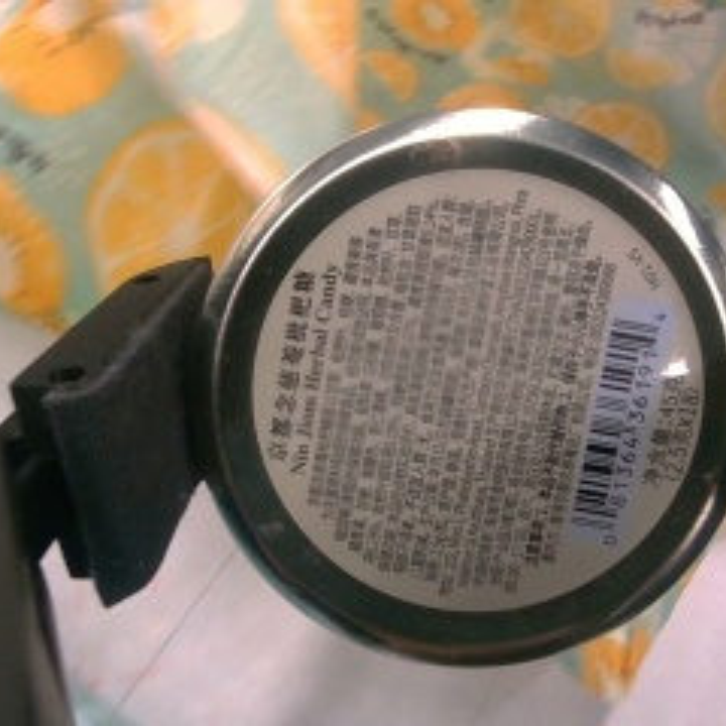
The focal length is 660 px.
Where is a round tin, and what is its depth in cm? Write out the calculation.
Position in the image: (470, 325)
Endpoints: (468, 113), (468, 660)
Apparent span = 660 - 113 = 547 px
Actual span ≈ 6.1 cm
Distance = focal length * actual span / apparent span = 660 * 6.1 / 547 = 7.4 cm
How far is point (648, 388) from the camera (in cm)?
7.3
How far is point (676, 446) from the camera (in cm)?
7.3
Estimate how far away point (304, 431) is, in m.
0.073
